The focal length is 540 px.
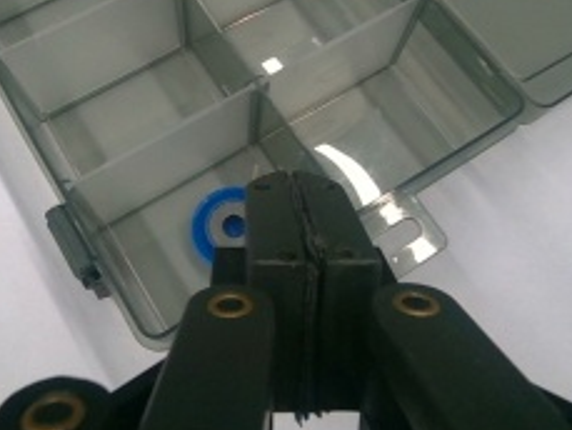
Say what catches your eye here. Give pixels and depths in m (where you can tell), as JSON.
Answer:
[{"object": "blue ring", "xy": [213, 223]}, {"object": "box", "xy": [126, 43], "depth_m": 0.183}]

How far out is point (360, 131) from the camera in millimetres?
203

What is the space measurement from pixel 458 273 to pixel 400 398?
0.450 ft

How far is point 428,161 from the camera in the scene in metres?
0.202

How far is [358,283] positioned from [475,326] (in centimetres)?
1.7

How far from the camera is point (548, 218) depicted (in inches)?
7.98

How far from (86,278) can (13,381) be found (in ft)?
0.160

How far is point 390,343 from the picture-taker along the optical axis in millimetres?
67

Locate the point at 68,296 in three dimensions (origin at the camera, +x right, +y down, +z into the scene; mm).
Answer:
(-73, 27, 178)

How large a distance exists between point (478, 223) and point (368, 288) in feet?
0.433

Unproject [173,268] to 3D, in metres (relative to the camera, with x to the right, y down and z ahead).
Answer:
(-0.038, 0.018, 0.182)

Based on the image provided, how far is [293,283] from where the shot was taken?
0.079 meters

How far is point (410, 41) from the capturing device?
208mm

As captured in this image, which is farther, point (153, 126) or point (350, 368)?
point (153, 126)

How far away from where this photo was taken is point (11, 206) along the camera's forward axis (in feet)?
0.605

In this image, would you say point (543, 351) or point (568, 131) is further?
point (568, 131)

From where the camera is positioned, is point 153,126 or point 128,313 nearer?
point 128,313

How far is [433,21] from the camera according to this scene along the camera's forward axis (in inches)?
7.02
